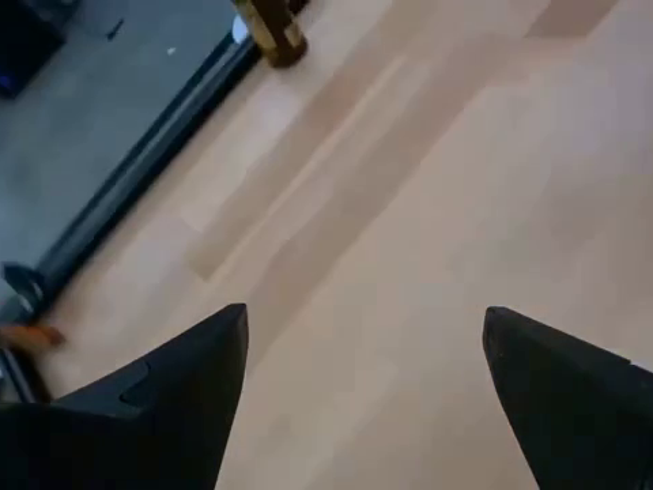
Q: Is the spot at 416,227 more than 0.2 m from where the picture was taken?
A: Yep.
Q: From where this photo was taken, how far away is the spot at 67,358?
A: 0.431 m.
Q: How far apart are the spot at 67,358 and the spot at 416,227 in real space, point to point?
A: 0.364 m.
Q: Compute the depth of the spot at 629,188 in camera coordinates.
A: 0.320 m.
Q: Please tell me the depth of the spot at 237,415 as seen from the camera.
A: 0.352 m.
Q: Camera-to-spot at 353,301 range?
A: 0.356 m.
